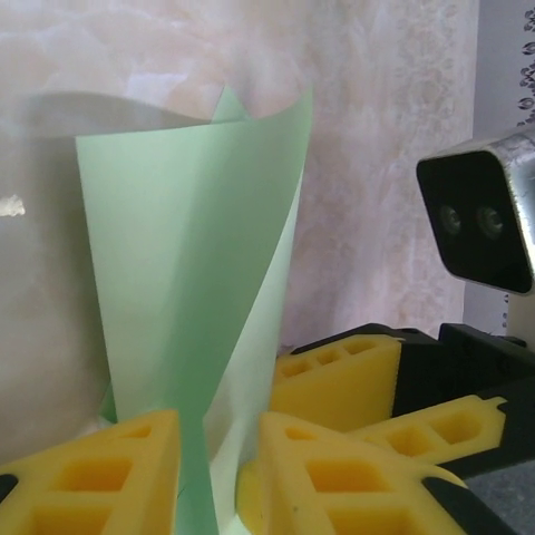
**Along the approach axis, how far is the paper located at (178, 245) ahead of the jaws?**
2.4 cm

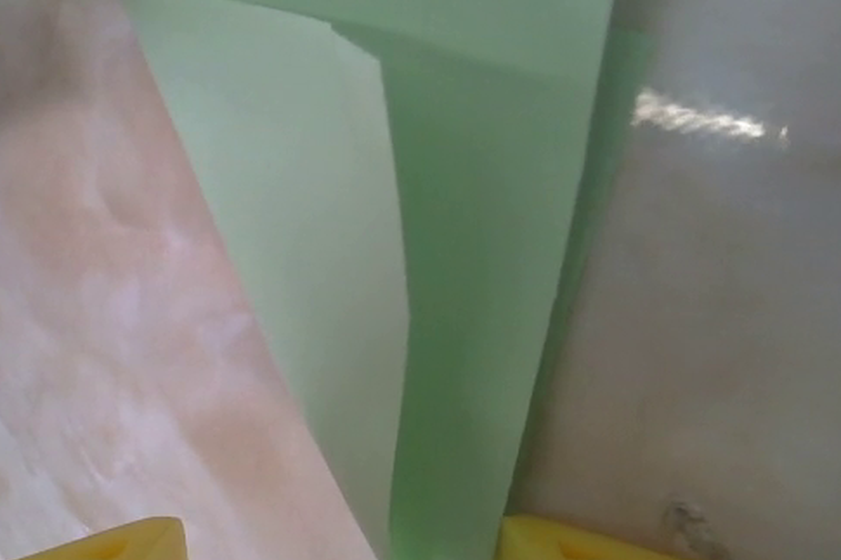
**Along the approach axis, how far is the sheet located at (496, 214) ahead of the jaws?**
1.5 cm

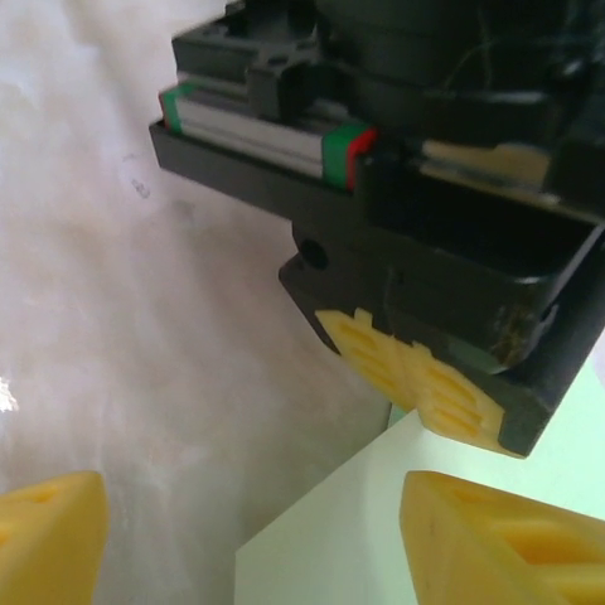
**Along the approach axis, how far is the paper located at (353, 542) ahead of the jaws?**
2.9 cm

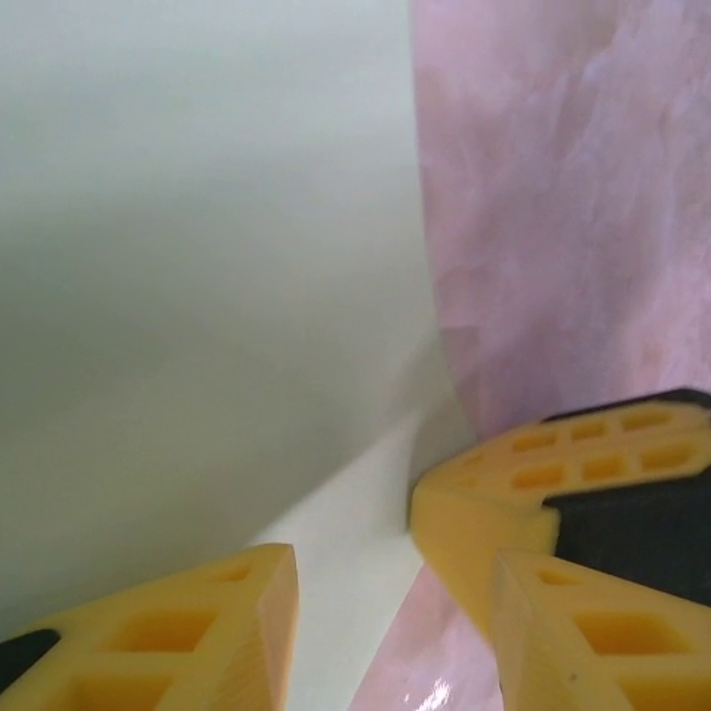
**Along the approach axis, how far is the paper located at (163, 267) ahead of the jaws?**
1.1 cm

